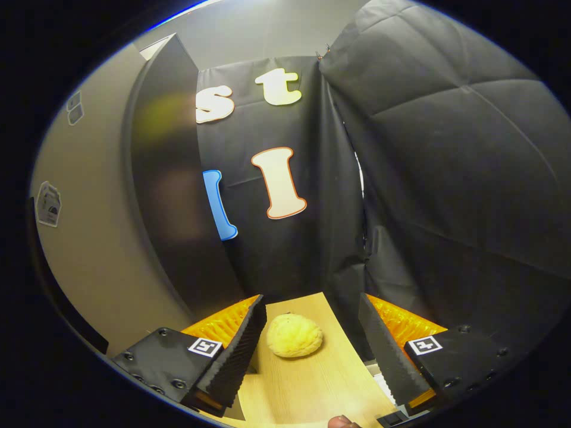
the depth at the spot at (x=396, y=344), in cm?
6.1
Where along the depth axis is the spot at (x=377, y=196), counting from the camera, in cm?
63.4
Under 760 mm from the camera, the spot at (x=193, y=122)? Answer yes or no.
Yes.
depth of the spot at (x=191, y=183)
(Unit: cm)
40.9
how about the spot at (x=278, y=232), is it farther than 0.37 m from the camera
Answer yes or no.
Yes.
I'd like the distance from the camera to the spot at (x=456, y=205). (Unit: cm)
26.7
